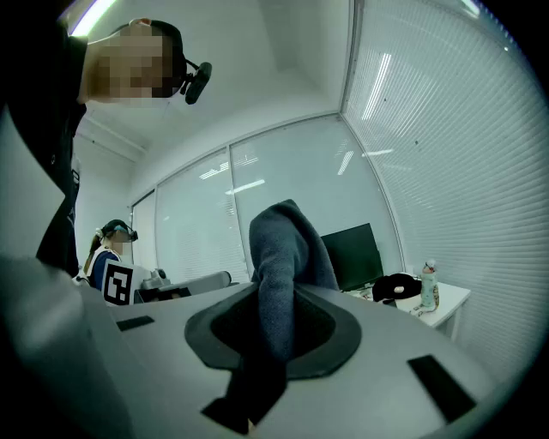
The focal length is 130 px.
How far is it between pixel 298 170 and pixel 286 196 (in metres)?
0.273

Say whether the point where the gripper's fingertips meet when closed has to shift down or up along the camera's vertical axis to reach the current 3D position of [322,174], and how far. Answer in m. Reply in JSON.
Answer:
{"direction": "up", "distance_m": 0.439}

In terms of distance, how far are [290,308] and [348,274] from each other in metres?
0.821

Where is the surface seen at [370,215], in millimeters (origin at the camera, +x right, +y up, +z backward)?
(761, 28, -916)

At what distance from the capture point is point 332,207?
0.994 m

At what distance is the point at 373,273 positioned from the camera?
0.680 meters

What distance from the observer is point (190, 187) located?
4.418 feet

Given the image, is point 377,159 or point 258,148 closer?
point 377,159

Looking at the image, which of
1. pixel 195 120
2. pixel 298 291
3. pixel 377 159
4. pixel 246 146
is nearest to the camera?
pixel 298 291

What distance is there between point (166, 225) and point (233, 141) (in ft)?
4.250

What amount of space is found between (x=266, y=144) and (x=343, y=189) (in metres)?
0.873

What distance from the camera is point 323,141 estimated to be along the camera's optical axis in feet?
3.615

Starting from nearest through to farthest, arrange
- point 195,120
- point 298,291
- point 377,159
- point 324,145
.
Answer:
point 298,291 < point 377,159 < point 324,145 < point 195,120

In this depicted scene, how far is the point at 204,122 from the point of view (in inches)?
58.71

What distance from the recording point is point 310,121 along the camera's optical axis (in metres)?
1.172

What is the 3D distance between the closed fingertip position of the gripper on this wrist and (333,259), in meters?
0.764

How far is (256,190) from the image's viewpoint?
1157mm

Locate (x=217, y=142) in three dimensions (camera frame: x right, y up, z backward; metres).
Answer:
(-0.704, 0.919, -1.352)

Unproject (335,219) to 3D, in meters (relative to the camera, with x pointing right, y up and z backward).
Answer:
(0.473, -0.007, -0.973)

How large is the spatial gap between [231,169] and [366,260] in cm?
140.1

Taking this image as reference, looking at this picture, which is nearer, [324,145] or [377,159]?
[377,159]

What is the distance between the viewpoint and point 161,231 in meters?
1.345

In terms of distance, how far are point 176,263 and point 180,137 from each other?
1.846 metres

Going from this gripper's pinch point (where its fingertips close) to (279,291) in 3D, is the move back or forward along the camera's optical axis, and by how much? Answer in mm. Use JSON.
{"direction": "back", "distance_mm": 22}

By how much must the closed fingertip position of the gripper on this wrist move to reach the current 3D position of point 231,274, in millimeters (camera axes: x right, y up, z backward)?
(-387, -437, -949)

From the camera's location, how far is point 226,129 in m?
1.371

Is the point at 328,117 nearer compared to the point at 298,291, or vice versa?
the point at 298,291
